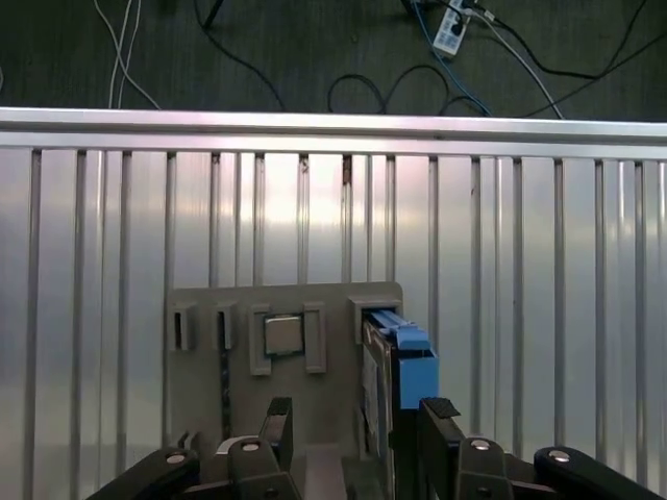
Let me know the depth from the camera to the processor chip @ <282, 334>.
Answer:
35.5cm
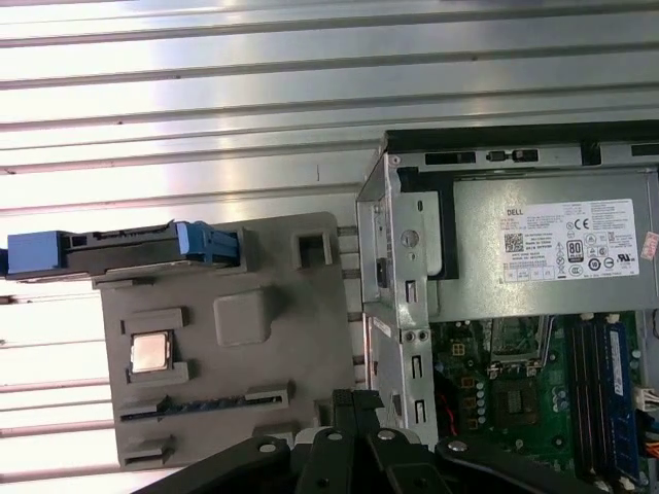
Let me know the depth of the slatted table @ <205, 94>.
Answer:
38.4cm
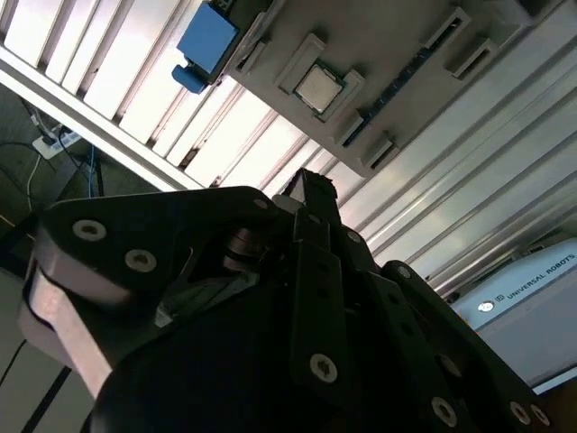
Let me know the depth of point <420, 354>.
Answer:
7.8cm
